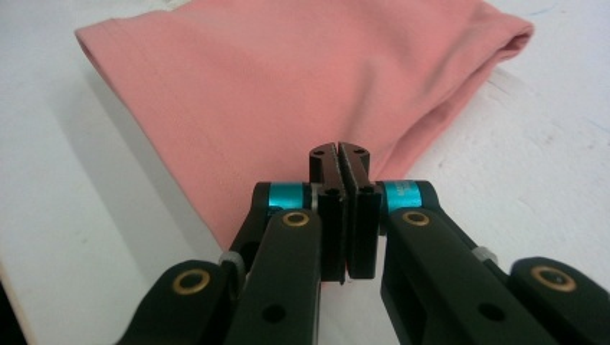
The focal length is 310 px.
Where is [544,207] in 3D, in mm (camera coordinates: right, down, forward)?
(109, 16, 140)

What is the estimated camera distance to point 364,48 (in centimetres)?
17.1

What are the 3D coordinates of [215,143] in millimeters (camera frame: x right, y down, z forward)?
(-39, -13, 136)

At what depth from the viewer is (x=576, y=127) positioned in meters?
0.164

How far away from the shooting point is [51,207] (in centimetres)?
13.7

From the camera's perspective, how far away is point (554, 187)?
0.145 metres

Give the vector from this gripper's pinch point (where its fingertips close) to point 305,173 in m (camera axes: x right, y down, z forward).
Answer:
(-0.008, -0.008, 0.021)

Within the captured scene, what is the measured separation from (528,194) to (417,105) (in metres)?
0.066

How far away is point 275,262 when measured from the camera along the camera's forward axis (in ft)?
0.199

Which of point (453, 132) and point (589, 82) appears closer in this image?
point (453, 132)

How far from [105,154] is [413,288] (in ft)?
0.491

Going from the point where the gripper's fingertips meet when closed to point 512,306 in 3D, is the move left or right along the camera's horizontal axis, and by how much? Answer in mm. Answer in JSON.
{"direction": "right", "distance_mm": 24}

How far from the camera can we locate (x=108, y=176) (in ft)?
0.471

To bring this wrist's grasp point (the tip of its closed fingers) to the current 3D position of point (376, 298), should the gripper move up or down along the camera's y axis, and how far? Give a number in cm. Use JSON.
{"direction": "down", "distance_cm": 4.0}

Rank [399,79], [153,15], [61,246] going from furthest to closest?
[153,15] > [399,79] > [61,246]

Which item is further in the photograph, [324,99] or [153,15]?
[153,15]

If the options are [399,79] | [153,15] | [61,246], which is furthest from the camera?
[153,15]

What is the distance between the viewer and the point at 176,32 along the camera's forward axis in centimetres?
17.5

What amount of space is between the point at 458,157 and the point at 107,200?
0.165 metres

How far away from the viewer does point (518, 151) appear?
155 mm

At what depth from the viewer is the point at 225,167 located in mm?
130

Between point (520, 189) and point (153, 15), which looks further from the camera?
point (153, 15)

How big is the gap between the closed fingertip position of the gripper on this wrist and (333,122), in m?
0.048

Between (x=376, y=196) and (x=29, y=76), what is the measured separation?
0.688ft

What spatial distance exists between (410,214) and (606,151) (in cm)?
15.1

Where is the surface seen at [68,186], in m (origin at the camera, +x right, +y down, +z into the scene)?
(-0.107, 0.006, 0.141)

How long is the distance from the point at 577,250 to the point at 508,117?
73 mm
